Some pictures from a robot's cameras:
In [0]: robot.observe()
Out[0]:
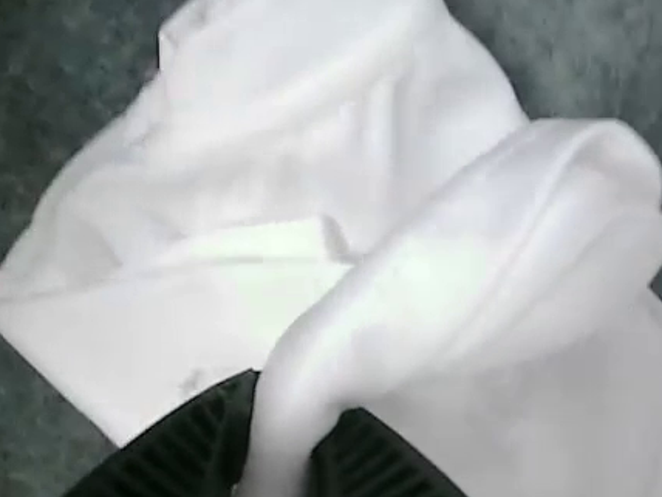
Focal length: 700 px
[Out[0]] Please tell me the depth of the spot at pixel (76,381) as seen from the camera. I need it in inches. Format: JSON {"result_in": 6.9}
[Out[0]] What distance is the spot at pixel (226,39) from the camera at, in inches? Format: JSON {"result_in": 6.7}
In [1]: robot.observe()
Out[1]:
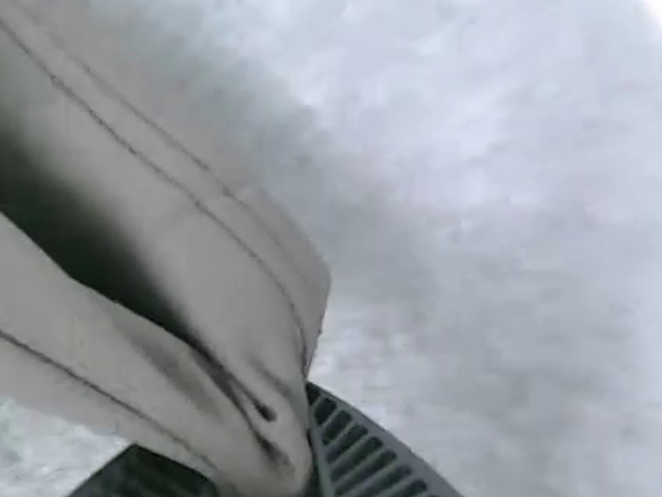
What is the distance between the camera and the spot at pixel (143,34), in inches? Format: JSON {"result_in": 10.7}
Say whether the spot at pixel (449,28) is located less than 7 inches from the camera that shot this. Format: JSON {"result": false}
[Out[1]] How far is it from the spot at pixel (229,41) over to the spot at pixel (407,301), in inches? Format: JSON {"result_in": 5.1}
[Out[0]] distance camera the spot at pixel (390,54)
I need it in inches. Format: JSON {"result_in": 6.4}
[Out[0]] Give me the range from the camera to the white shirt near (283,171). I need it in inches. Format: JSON {"result_in": 6.6}
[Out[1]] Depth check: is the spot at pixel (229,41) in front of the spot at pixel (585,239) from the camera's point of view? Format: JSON {"result": true}
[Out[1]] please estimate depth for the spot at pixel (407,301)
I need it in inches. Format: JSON {"result_in": 11.8}
